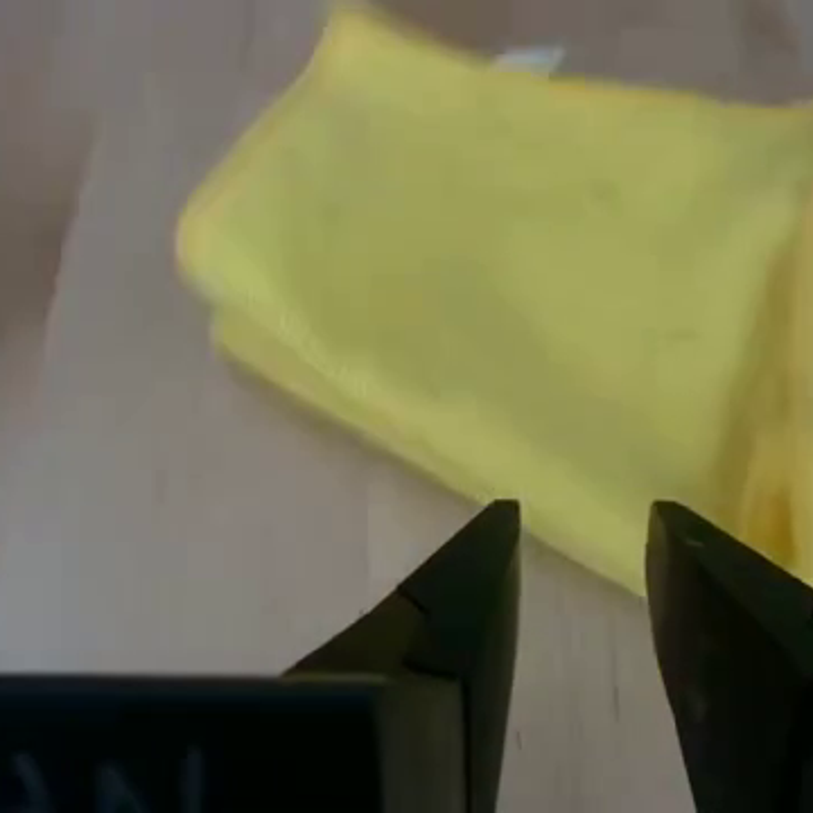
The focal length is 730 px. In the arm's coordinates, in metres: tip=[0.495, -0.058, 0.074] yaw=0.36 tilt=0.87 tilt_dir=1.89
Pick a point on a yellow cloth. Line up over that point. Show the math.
Yellow cloth: pixel (631, 294)
Going straight down, the gripper lands at: (546, 650)
Offset right in the picture ≈ 0.026 m
Offset up in the picture ≈ 0.100 m
Picture right, in the arm's axes = (cos(yaw), sin(yaw)) = (cos(0.36), sin(0.36)) = (0.936, 0.352)
Picture up, in the arm's axes = (-sin(yaw), cos(yaw)) = (-0.352, 0.936)
Move = offset right * picture right + offset up * picture up = 0.026 * (0.936, 0.352) + 0.100 * (-0.352, 0.936) = (-0.011, 0.103) m
Target = tip + move = (0.495, -0.058) + (-0.011, 0.103) = (0.484, 0.045) m
Distance to move = sqrt((-0.011)^2 + 0.103^2) = 0.104 m
Lined up already (within 0.02 m)? 0.104 >= 0.02, so no
